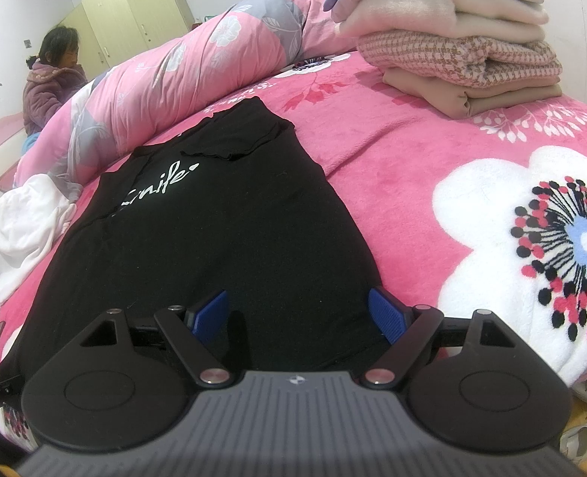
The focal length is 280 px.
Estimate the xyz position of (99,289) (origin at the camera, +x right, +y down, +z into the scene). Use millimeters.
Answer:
(-199, 54, 235)

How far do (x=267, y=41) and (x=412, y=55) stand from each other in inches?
20.17

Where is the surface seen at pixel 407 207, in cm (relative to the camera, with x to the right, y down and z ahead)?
(8.1, -2.1, 18.8)

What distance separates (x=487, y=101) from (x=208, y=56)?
63.1 cm

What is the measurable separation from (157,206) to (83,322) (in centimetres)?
17.7

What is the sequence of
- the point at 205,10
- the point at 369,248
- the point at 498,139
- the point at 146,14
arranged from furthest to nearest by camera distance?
the point at 205,10
the point at 146,14
the point at 498,139
the point at 369,248

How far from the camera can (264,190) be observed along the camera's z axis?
0.815ft

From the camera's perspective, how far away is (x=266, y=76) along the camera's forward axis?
2.274 ft

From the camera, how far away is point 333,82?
49.1 centimetres

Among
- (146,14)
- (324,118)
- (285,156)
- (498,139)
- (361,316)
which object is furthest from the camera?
(146,14)

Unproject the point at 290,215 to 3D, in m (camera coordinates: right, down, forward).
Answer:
(-0.002, -0.017, 0.205)

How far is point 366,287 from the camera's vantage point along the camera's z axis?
147 millimetres

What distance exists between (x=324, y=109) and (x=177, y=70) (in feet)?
1.451

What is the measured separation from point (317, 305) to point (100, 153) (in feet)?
2.438

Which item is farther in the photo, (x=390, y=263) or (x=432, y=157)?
(x=432, y=157)

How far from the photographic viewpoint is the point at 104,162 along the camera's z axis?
62.8cm

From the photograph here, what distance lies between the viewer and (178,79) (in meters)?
0.578

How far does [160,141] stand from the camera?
0.589 m

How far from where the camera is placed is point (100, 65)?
59.11 inches

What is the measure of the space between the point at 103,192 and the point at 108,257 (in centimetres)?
28.0

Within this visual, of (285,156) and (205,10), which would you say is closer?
(285,156)

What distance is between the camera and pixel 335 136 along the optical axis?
31.1 centimetres

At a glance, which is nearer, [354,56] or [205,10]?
[354,56]
